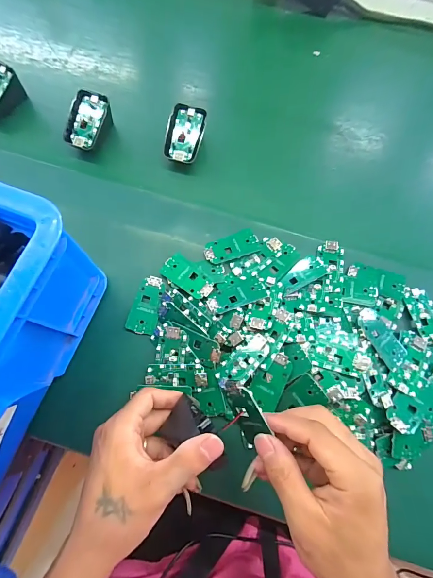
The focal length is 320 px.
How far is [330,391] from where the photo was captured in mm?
303

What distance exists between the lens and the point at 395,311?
1.167 feet

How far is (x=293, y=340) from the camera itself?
0.321 m

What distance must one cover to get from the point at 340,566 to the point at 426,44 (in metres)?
0.702

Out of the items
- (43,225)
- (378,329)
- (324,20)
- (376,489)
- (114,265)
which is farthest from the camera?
(324,20)

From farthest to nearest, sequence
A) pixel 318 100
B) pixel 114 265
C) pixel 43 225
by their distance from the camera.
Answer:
pixel 318 100, pixel 114 265, pixel 43 225

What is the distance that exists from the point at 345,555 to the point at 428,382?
19.9 cm

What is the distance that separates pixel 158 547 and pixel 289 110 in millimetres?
734

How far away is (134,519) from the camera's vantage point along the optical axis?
0.212 m

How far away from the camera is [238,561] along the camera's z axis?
0.370m

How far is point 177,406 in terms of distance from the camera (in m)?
0.289

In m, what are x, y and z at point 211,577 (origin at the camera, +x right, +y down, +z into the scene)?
(-0.005, 0.312, 0.345)

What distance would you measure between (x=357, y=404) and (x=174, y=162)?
350 millimetres

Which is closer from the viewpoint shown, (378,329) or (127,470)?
(127,470)

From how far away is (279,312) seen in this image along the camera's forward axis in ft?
1.088

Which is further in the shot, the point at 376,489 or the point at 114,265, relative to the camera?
the point at 114,265

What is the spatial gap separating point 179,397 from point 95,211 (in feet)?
0.867

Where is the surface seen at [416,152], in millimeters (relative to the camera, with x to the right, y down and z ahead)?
(367, -250, 586)

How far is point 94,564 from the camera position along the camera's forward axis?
0.687ft

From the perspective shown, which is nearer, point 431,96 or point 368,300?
point 368,300

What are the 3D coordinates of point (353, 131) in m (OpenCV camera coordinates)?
(0.256, -0.294, 0.597)

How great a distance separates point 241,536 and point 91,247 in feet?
1.321

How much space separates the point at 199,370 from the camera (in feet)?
1.082
